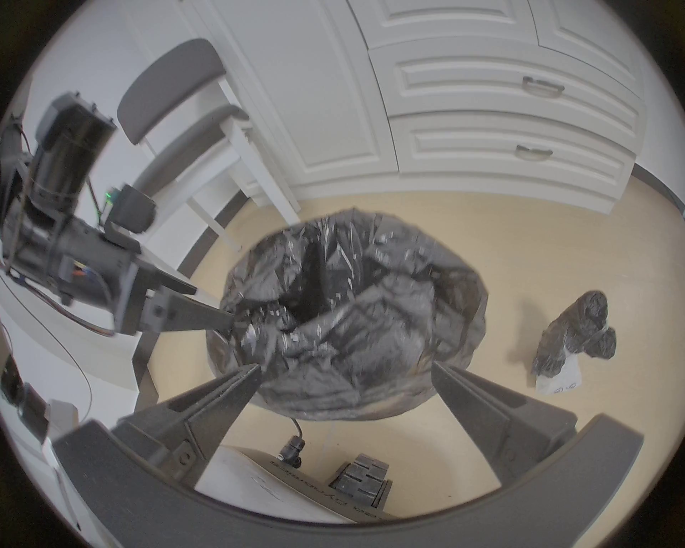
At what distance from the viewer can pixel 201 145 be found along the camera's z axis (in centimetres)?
21.1

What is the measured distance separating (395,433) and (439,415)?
0.275ft

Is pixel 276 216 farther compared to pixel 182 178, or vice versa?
pixel 276 216

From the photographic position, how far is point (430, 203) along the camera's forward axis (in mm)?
526

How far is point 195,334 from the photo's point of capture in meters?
0.585

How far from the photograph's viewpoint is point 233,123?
21.7 centimetres

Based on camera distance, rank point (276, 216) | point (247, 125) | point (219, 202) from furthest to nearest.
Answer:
1. point (219, 202)
2. point (276, 216)
3. point (247, 125)

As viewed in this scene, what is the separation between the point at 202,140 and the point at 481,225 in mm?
642

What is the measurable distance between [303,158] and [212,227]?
0.453 meters

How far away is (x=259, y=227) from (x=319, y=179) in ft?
1.213

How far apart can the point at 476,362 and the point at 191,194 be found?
60.6 centimetres

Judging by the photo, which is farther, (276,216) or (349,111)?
(276,216)

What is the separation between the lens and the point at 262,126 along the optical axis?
0.514m

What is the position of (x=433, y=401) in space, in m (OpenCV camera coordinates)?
(0.161, 0.225, 0.267)

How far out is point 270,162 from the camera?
57.4cm

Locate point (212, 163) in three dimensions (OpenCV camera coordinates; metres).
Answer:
(-0.223, -0.190, 0.246)

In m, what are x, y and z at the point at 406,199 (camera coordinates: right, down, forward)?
(0.215, -0.252, 0.576)

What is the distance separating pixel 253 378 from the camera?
80 mm

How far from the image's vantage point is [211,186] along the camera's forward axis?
2.835ft

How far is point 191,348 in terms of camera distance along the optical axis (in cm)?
54.9

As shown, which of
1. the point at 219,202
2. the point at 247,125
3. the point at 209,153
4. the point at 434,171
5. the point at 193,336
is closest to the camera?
the point at 209,153

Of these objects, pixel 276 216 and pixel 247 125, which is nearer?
pixel 247 125

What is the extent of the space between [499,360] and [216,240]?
4.184 feet
